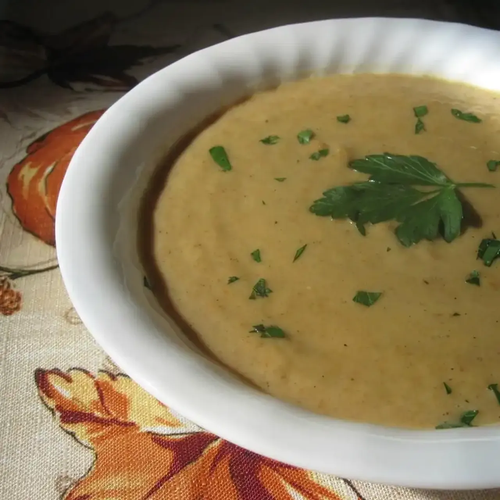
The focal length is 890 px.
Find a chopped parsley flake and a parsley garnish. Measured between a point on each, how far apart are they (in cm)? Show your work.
Chopped parsley flake: pixel (268, 331), depth ≈ 22.9 cm
Parsley garnish: pixel (399, 198), depth ≈ 24.9 cm
Gap across the image ≈ 5.1 cm
Depth gap = 24.9 − 22.9 = 2.0 cm
Straight-line distance = √(gap across the image² + depth gap²) = √(5.1² + 2.0²) = 5.5 cm
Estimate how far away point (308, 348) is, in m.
0.227
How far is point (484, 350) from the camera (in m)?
0.228
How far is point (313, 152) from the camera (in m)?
0.273
